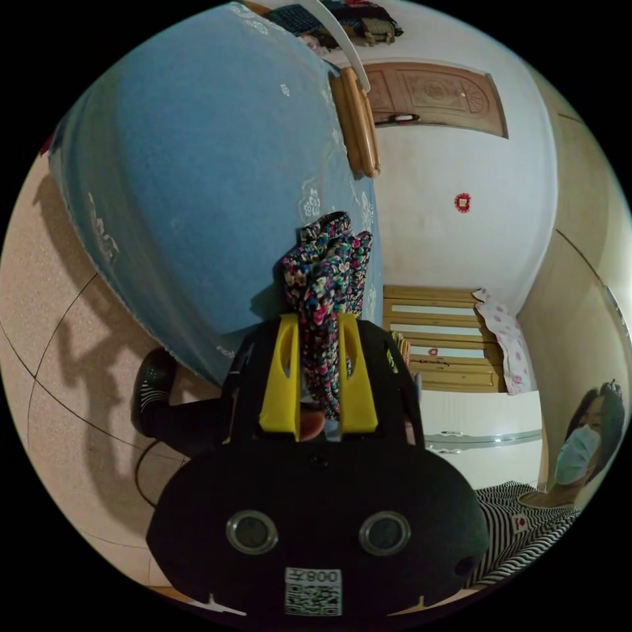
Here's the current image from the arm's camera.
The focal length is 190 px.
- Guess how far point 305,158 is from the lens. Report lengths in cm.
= 26
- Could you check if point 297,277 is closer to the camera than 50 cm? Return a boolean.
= true
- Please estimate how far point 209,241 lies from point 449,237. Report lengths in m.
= 4.01
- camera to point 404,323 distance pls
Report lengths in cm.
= 341
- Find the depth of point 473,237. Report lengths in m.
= 2.56
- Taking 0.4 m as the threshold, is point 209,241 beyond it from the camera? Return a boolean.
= false
